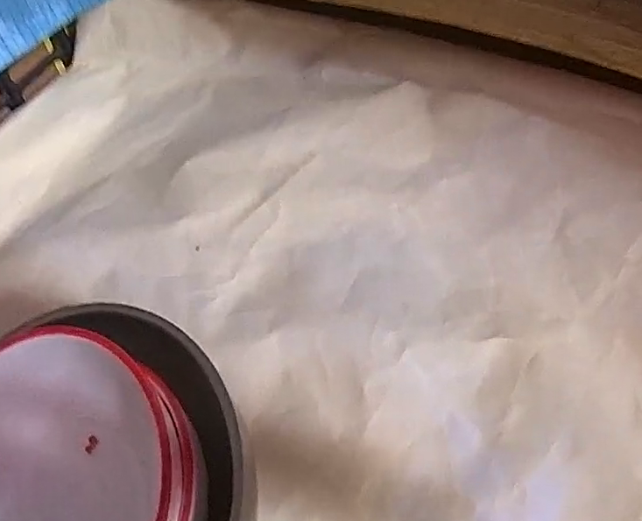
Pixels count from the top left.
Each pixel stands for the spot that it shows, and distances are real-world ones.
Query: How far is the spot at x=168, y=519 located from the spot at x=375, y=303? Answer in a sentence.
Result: The spot at x=375, y=303 lies at a distance from the spot at x=168, y=519 of about 11.2 centimeters.
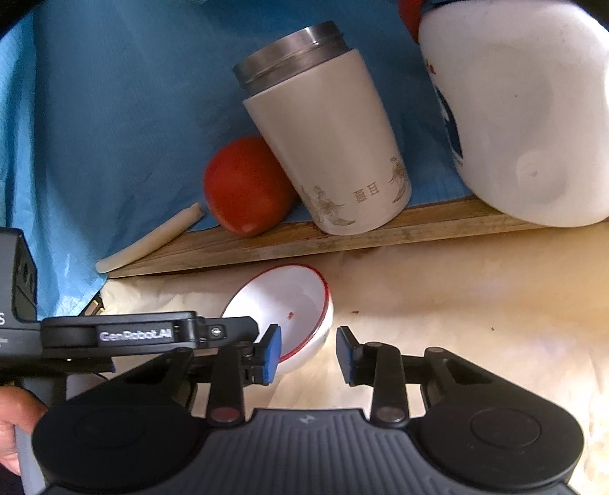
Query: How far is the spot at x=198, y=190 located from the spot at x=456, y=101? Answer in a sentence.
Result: The spot at x=456, y=101 lies at a distance from the spot at x=198, y=190 of about 24.7 centimeters.
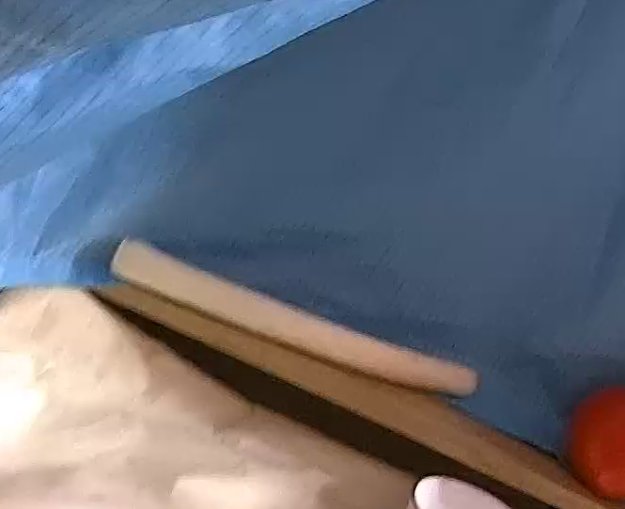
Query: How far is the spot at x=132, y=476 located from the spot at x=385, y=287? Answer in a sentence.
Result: The spot at x=385, y=287 lies at a distance from the spot at x=132, y=476 of about 20.2 centimeters.
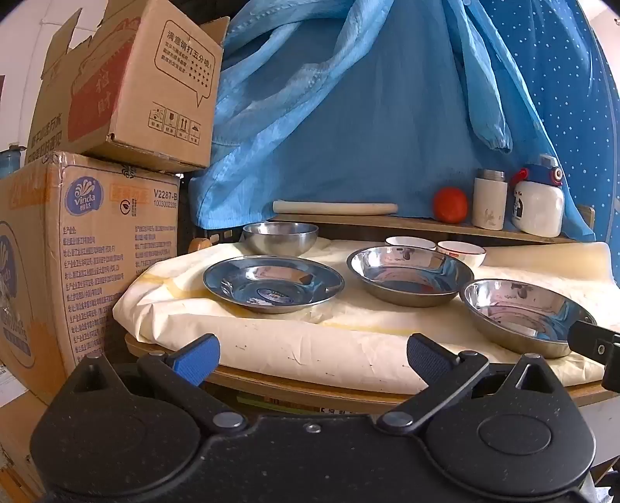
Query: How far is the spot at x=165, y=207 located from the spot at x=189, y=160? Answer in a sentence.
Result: The spot at x=189, y=160 lies at a distance from the spot at x=165, y=207 of about 7.0 centimeters.
